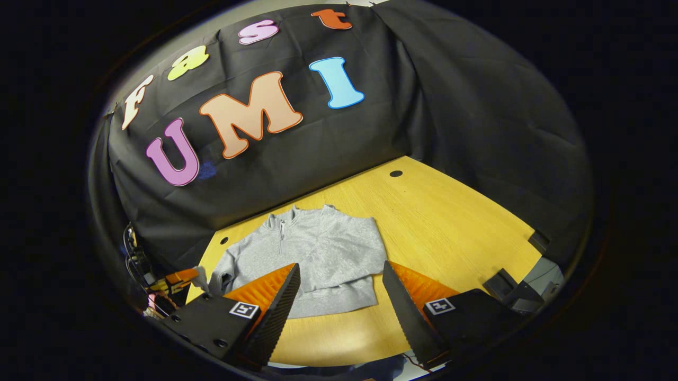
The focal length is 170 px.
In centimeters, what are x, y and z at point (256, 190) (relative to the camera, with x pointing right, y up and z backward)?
(-37.1, 2.5, -70.0)

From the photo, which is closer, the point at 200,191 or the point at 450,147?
the point at 200,191

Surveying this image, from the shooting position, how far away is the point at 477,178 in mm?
662

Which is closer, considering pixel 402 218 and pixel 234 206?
pixel 402 218

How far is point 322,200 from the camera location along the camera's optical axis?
695 millimetres

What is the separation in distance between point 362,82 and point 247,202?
32.48 inches

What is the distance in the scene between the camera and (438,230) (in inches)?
14.69

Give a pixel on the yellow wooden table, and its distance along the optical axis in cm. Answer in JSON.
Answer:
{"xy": [449, 222], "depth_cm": 37.7}

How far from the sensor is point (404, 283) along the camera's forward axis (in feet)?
0.334

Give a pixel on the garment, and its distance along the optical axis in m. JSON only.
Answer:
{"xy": [318, 254], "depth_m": 0.378}

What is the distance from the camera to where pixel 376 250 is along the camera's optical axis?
0.369 metres

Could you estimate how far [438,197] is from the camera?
1.570ft

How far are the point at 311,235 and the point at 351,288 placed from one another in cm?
24.8

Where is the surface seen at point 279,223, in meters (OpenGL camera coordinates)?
(-0.226, -0.124, -0.613)

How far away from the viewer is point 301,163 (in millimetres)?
706

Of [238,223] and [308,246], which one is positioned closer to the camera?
[308,246]

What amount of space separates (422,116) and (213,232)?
133.4cm

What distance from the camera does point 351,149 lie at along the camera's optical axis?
72.7 centimetres

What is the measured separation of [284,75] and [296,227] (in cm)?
69.8
